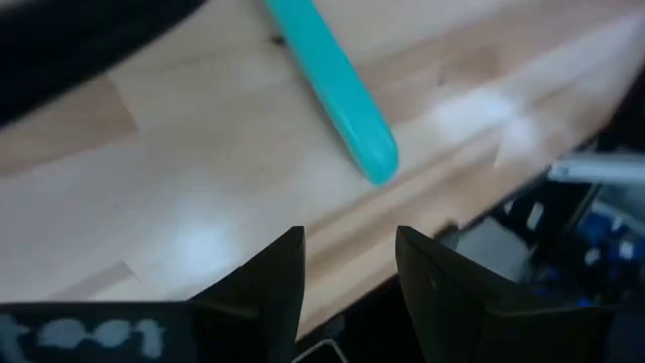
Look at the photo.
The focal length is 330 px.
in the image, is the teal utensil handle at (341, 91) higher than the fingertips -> Yes.
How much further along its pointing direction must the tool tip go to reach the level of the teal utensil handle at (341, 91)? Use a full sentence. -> Counting only the direction the gripper points, the teal utensil handle at (341, 91) is ahead of the jaw tips by 3.0 cm.
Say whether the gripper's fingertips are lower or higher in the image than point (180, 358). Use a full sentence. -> The gripper's fingertips are higher in the image.
